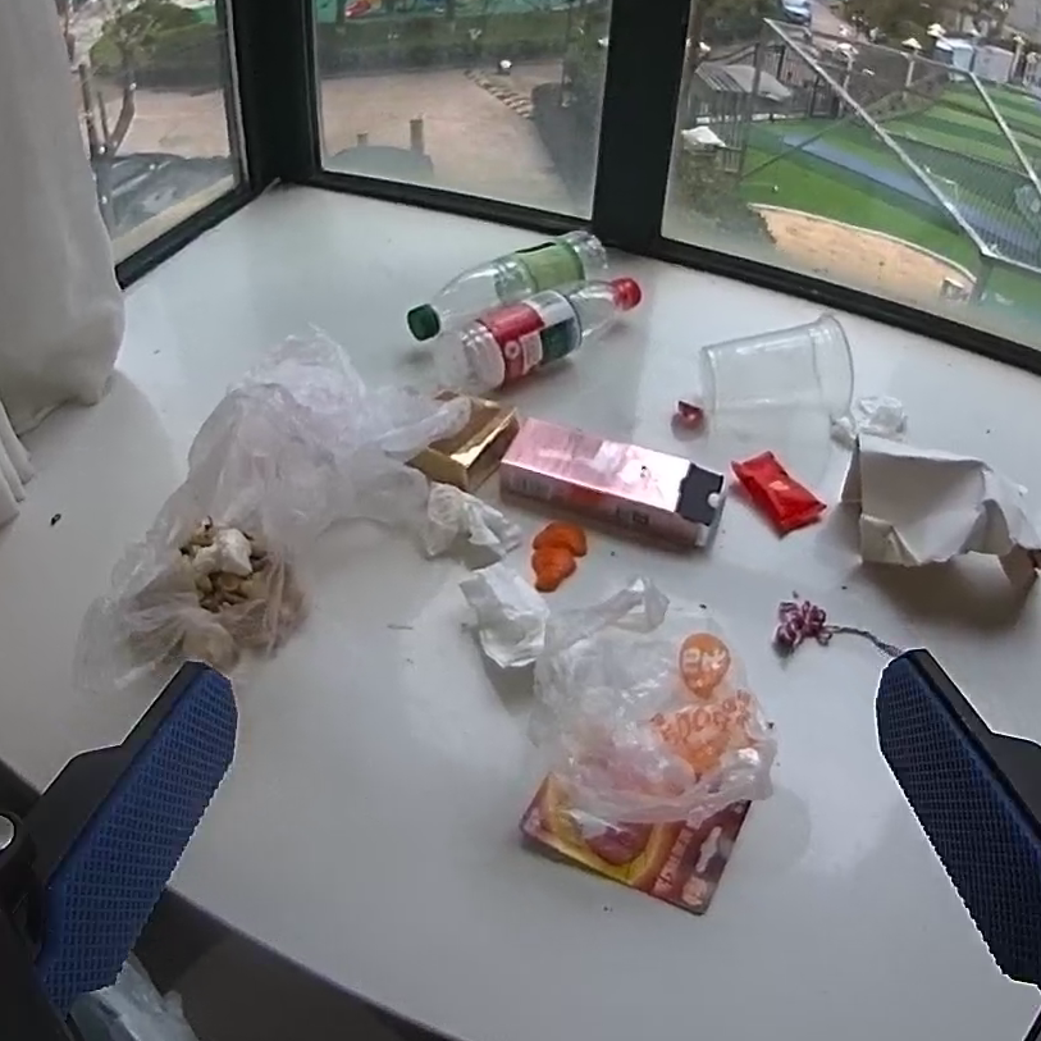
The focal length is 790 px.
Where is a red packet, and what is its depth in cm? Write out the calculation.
Position in the image: (775, 489)
Edges: (743, 459), (809, 525)
Size in the image = sqrt((809 - 743)^2 + (525 - 459)^2) = 93 px
True size ≈ 7.7 cm
Distance from the camera = focal length * true size / size in the image = 790 * 7.7 / 93 = 65.4 cm
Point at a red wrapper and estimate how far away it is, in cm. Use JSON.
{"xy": [692, 866], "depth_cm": 39.3}
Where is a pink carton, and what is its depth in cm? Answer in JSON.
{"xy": [611, 483], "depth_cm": 58.1}
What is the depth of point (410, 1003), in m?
0.32
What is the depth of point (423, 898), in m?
0.37
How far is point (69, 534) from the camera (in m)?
0.54
